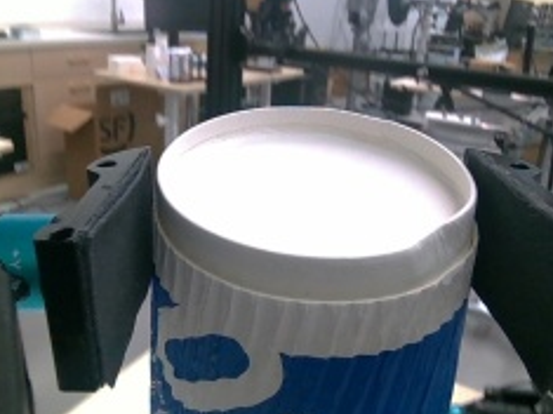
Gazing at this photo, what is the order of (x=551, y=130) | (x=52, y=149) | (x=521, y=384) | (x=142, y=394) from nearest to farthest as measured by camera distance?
(x=521, y=384) → (x=142, y=394) → (x=551, y=130) → (x=52, y=149)

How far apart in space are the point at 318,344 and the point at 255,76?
106.29 inches

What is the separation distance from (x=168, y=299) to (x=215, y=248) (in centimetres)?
1.6

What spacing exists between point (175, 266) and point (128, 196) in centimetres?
1.4

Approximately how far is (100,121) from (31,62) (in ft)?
1.738

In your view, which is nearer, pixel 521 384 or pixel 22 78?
pixel 521 384

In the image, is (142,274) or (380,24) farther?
(380,24)

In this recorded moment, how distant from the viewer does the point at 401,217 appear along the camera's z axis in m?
0.082

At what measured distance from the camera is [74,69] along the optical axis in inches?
111.56

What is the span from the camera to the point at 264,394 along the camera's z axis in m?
0.073

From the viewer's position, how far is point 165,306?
83 mm

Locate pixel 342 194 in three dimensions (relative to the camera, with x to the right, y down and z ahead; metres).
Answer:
(0.011, -0.002, 0.087)

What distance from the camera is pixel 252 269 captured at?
2.77 inches

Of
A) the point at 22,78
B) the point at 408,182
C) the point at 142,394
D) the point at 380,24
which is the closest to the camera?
the point at 408,182

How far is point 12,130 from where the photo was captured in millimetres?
2608

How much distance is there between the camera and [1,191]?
103.97 inches

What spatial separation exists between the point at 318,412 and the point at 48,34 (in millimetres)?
3181

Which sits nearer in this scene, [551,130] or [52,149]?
[551,130]

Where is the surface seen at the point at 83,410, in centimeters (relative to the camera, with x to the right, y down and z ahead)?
(-23.7, 24.9, 63.2)

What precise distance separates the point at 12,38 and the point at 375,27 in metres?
3.141

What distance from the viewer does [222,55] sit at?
142.1 cm

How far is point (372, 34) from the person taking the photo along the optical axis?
4595 millimetres

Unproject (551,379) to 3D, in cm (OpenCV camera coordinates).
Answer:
(3.9, 2.5, 7.5)
